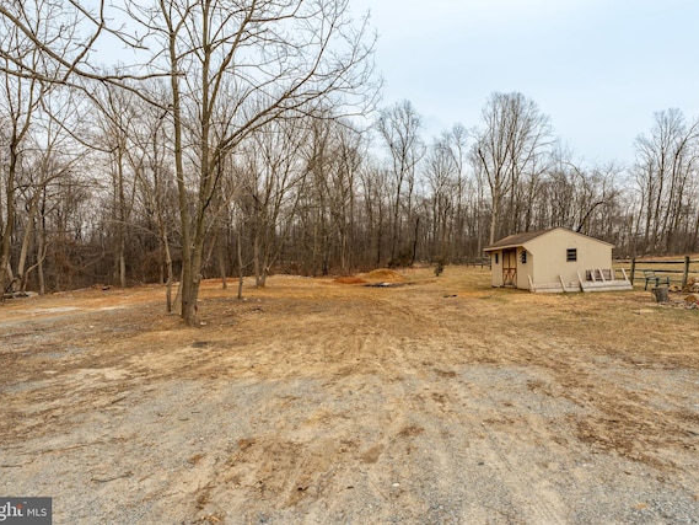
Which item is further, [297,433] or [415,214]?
[415,214]

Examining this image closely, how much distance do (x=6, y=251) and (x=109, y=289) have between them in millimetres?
6011

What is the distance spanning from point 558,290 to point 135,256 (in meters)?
30.8

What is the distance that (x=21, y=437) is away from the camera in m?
3.20

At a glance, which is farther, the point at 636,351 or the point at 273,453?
the point at 636,351

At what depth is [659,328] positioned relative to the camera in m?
7.23

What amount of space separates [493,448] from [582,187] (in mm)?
44090

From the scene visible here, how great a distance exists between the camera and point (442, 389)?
167 inches

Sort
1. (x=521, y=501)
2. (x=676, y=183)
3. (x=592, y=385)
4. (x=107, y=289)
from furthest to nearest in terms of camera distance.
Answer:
(x=676, y=183)
(x=107, y=289)
(x=592, y=385)
(x=521, y=501)

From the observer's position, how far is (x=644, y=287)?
14410 millimetres

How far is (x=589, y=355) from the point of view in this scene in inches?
220

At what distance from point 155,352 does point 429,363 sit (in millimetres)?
4571

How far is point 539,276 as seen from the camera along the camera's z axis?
14869mm

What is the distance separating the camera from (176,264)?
29.6m

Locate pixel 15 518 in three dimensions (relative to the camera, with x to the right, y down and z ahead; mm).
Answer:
(-1978, 1515, 2209)

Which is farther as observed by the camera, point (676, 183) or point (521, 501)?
point (676, 183)

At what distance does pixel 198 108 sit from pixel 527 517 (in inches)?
360

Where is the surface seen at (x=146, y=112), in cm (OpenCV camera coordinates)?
(-522, -387, 952)

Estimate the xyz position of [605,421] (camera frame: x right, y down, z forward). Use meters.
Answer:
(2.36, 1.46, 3.27)

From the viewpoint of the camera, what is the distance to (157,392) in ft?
14.1

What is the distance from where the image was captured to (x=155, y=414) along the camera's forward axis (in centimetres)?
364

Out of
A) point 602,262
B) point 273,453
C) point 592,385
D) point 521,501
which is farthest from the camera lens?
point 602,262

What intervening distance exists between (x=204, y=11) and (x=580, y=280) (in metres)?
15.5
